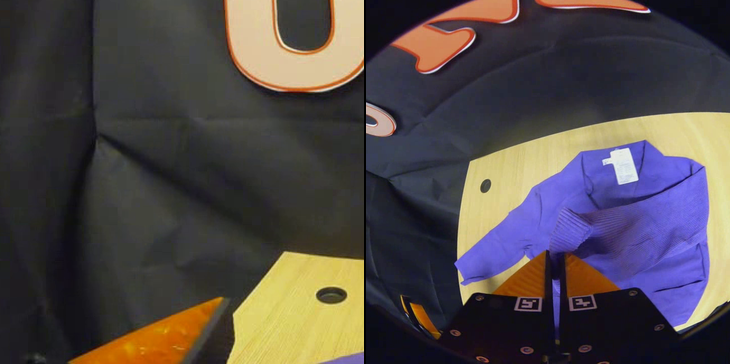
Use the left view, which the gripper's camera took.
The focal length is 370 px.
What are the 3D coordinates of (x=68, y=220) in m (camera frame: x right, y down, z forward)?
(-0.267, 0.099, 0.800)

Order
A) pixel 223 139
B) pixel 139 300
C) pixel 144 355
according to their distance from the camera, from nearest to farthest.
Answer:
1. pixel 144 355
2. pixel 223 139
3. pixel 139 300

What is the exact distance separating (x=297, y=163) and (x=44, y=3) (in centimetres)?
66.1

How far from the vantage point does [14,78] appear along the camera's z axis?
2.091ft

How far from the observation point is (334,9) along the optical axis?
0.489m

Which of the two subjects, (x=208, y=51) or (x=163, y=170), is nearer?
(x=208, y=51)

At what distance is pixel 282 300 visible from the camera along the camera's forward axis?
23.90 inches

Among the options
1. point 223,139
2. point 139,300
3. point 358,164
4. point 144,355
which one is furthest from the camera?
point 139,300

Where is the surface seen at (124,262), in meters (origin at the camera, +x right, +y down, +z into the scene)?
(-0.157, 0.229, 0.895)

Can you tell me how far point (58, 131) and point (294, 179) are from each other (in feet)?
1.689

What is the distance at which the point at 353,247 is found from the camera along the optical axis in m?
0.677

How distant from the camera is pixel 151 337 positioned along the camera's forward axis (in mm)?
125

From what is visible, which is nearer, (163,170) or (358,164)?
(358,164)

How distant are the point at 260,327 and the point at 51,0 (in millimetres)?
827

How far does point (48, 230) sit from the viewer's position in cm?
74.9

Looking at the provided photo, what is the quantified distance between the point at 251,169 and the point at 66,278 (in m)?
0.514

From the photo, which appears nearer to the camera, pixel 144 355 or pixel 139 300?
pixel 144 355

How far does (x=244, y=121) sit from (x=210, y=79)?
12.1 centimetres

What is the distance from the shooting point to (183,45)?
69.0 centimetres

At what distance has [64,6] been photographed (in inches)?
27.17

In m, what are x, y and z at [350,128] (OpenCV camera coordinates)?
(0.291, -0.107, 0.568)

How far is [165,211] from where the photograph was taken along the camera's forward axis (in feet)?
2.828

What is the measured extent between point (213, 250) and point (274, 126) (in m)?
0.385
